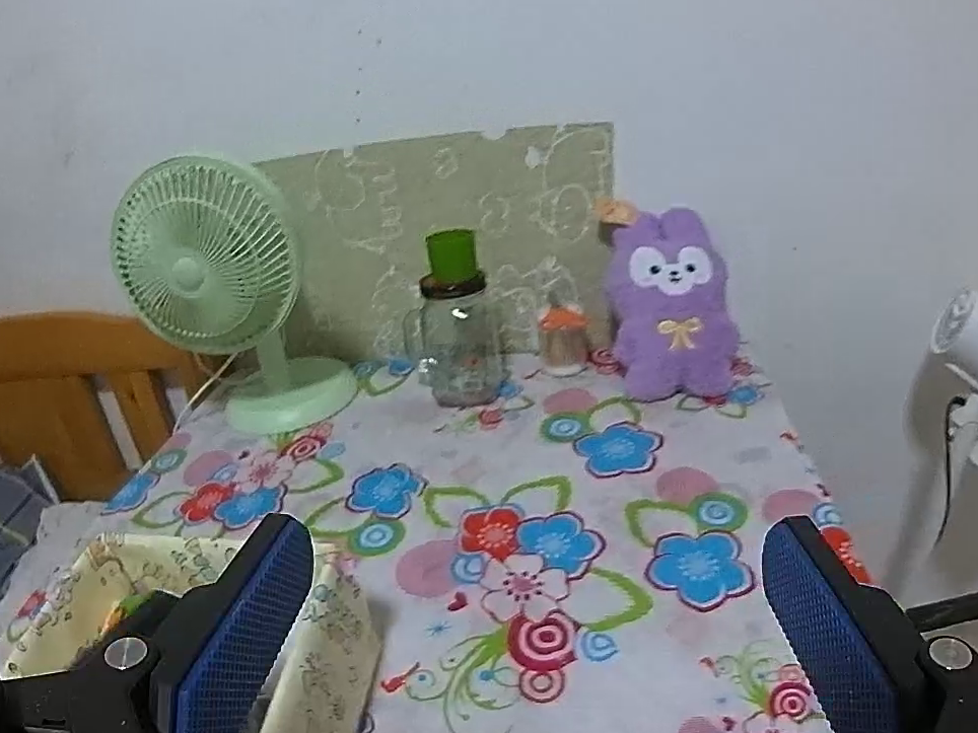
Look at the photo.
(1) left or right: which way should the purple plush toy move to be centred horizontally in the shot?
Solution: Left.
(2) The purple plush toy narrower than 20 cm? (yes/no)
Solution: Yes.
